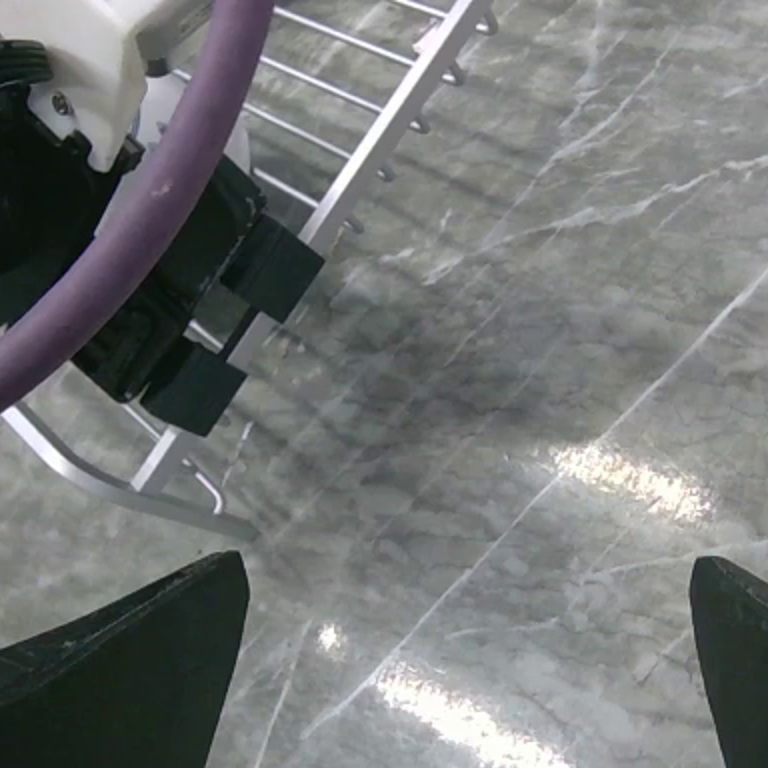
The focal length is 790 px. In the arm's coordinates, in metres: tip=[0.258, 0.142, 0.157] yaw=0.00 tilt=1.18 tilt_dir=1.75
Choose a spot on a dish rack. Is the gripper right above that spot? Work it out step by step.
Dish rack: pixel (327, 215)
Spot straight below the gripper: (648, 628)
Error right in the picture ≈ -0.096 m
Error up in the picture ≈ 0.149 m
Picture right, in the arm's axes = (cos(yaw), sin(yaw)) = (cos(0.00), sin(0.00)) = (1.000, 0.000)
Picture up, in the arm's axes = (-sin(yaw), cos(yaw)) = (0.000, 1.000)
Move = error right × picture right + error up × picture up = -0.096 × (1.000, 0.000) + 0.149 × (0.000, 1.000) = (-0.096, 0.149) m
Goal = tip + move = (0.258, 0.142) + (-0.096, 0.149) = (0.162, 0.291) m
Distance to move = √((-0.096)² + 0.149²) = 0.177 m
Lined up (within 0.02 m)? 0.177 ≥ 0.02, so no
